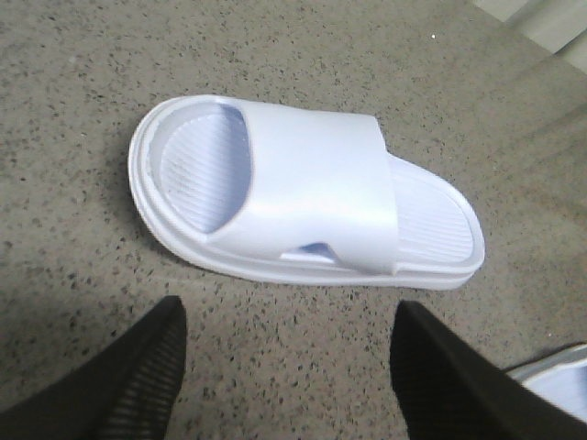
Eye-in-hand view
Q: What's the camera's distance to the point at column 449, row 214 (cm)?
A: It's roughly 30.7 cm from the lens.
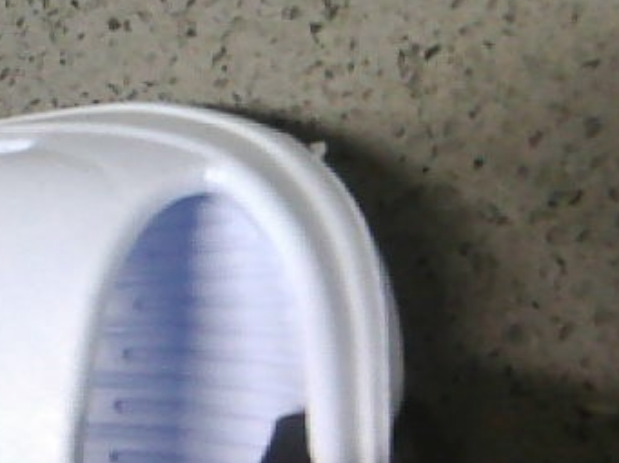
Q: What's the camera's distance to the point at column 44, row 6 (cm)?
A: It's roughly 19.0 cm from the lens.
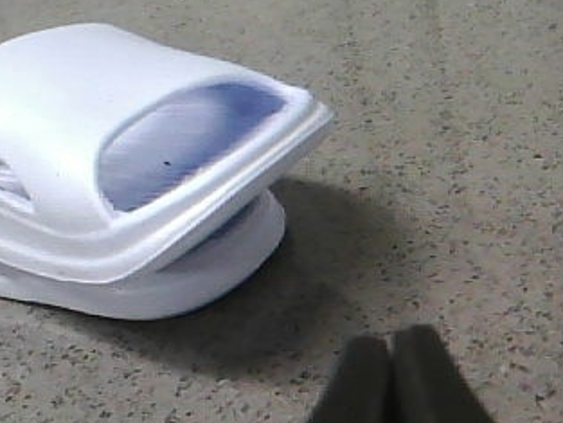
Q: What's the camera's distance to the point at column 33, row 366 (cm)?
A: It's roughly 33.0 cm from the lens.
